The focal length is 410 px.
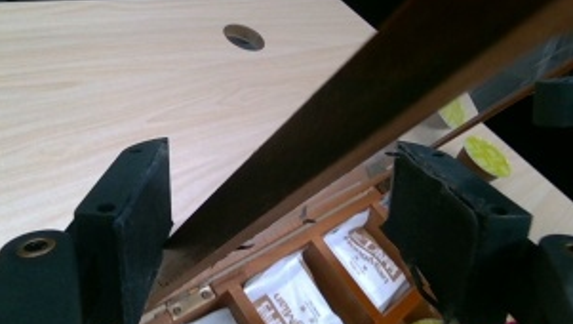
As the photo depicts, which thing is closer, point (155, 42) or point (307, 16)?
point (155, 42)

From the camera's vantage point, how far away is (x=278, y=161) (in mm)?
61

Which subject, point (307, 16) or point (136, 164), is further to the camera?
point (307, 16)

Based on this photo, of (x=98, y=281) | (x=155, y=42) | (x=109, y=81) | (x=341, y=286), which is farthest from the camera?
(x=155, y=42)

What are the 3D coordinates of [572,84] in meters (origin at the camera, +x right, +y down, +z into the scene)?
(0.137, -0.037, 0.211)

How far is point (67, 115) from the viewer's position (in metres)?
0.29

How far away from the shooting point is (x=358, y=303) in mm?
234

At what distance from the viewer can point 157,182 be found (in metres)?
0.08

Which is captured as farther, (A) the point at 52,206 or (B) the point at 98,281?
(A) the point at 52,206

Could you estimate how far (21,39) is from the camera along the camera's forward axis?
0.32 meters

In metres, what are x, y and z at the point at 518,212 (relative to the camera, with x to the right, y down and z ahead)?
(0.037, 0.008, 0.071)

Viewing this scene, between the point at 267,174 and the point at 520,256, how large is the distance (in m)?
0.04

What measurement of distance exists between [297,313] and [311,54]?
344mm

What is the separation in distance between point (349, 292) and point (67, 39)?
1.015 ft

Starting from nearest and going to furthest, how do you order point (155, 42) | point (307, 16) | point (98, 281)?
point (98, 281) → point (155, 42) → point (307, 16)

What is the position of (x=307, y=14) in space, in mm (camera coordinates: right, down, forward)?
(28, -204, 570)

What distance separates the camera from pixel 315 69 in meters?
0.48

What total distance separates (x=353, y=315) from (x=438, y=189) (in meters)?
0.18

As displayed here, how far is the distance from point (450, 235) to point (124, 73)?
33.1 centimetres

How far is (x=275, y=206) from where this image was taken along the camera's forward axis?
62mm

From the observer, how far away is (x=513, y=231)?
0.07 m

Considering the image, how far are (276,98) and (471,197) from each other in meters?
0.35

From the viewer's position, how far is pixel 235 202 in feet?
0.23
